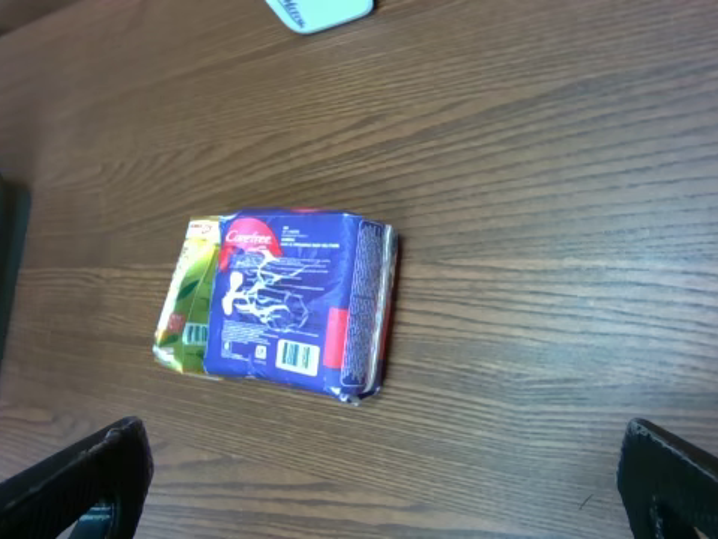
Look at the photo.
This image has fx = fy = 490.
Question: To bring the purple packet at (307,261) toward the pale green packet at (181,336), should the gripper drag it leftward in the image?
Answer: Yes

Question: Which side of the pale green packet at (181,336) is the inner side, facing the purple packet at (307,261), in the image, right or left?
Answer: Right

